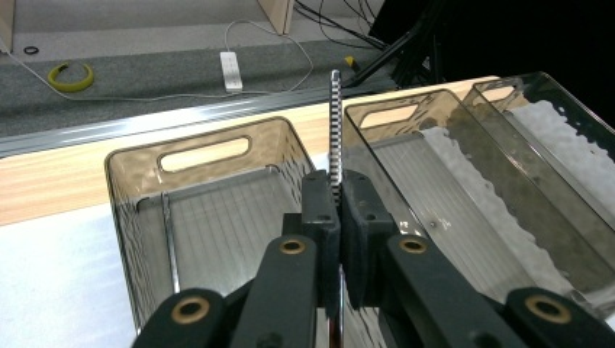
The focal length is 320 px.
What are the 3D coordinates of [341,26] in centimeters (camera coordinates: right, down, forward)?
(19.8, -85.7, 182.0)

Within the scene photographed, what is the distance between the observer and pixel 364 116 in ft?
1.15

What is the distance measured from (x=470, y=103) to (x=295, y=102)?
1.03 metres

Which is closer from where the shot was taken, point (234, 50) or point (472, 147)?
point (472, 147)

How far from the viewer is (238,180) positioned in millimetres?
336

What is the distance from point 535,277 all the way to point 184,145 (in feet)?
1.24

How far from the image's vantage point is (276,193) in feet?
1.10

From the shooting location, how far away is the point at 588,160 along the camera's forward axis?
1.413 feet

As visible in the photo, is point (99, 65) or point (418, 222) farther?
point (99, 65)

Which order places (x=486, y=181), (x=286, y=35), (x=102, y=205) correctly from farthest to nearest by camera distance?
(x=286, y=35)
(x=486, y=181)
(x=102, y=205)

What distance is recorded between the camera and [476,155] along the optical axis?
0.36 metres

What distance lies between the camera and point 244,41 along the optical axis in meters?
1.58

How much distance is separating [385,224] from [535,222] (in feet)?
1.07

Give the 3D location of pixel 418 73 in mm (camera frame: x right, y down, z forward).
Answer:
(566, -516, 1599)

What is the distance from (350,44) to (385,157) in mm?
1541

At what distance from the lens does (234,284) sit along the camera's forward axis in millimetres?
274

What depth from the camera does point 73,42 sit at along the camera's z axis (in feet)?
4.37
